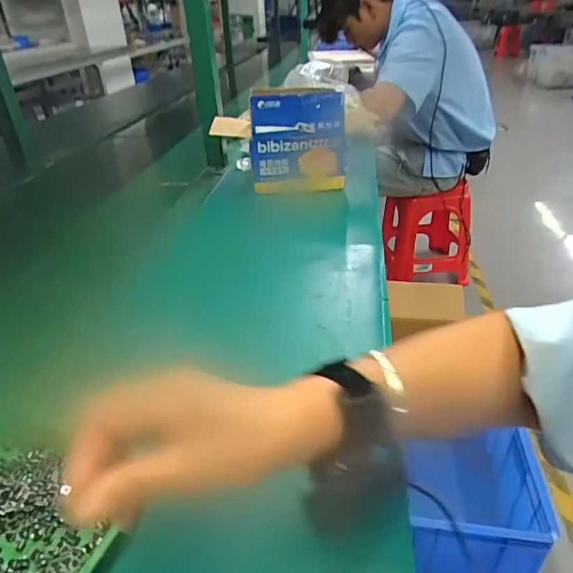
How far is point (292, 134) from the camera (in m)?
0.776
